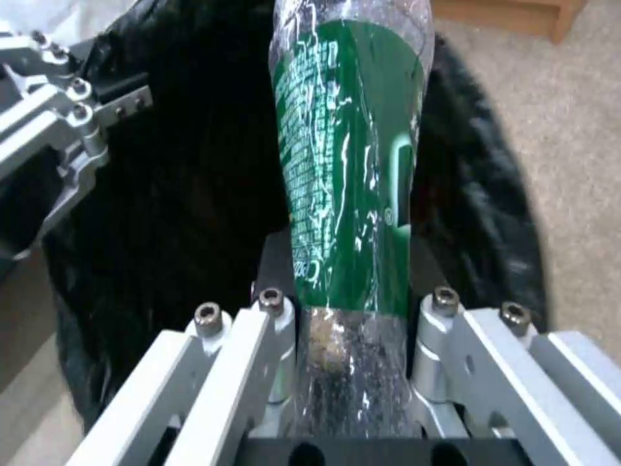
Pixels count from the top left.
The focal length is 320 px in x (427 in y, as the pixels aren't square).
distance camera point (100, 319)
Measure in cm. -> 20cm from the camera.
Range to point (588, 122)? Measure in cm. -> It's roughly 53cm from the lens.
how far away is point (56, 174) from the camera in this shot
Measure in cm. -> I'd say 15cm.
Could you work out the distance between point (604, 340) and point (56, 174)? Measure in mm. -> 552mm
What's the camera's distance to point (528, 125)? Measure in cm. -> Looks like 57cm.
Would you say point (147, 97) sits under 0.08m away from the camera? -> no
